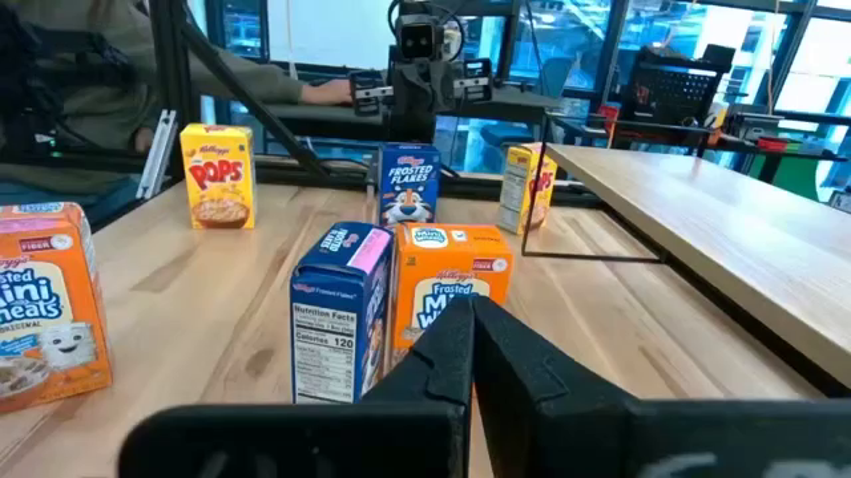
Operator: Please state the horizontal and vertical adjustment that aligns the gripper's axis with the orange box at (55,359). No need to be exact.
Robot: left by 25 cm, then down by 11 cm
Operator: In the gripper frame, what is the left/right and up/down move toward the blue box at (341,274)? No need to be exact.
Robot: left by 6 cm, then down by 4 cm
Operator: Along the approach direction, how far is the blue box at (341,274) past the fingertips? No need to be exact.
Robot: 11 cm
